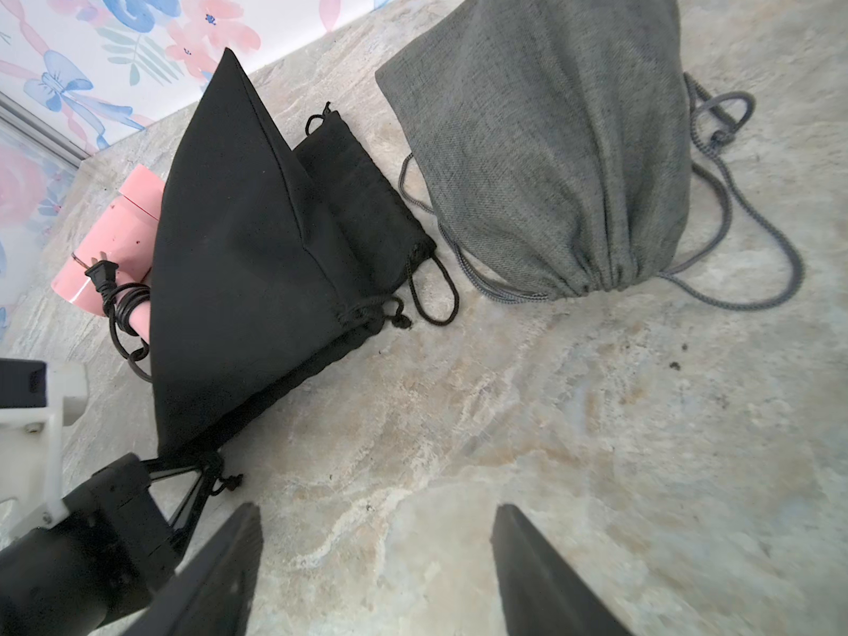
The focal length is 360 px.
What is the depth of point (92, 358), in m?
0.471
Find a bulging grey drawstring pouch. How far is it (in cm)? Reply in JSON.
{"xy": [547, 102], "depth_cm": 21.8}
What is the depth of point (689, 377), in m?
0.200
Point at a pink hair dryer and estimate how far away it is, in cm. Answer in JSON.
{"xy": [122, 235], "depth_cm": 39.0}
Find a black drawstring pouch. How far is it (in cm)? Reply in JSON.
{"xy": [288, 251], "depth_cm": 27.1}
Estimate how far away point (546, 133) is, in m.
0.213
